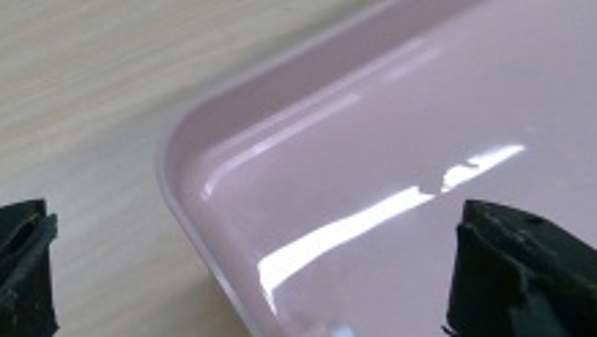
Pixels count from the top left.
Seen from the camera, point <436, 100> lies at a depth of 30.9 cm.
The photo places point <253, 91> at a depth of 27.9 cm.
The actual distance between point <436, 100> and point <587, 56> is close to 8.3 cm.
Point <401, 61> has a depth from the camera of 31.3 cm.
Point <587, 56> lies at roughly 33.1 cm from the camera.
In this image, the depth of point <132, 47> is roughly 29.4 cm.
